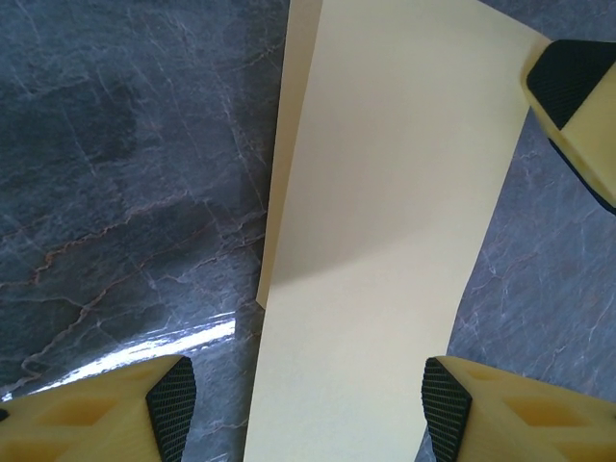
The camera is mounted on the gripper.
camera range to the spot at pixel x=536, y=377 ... 9.5 inches
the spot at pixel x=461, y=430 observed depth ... 2.9 inches
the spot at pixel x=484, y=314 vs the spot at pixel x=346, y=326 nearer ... the spot at pixel x=346, y=326
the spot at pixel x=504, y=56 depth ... 5.9 inches
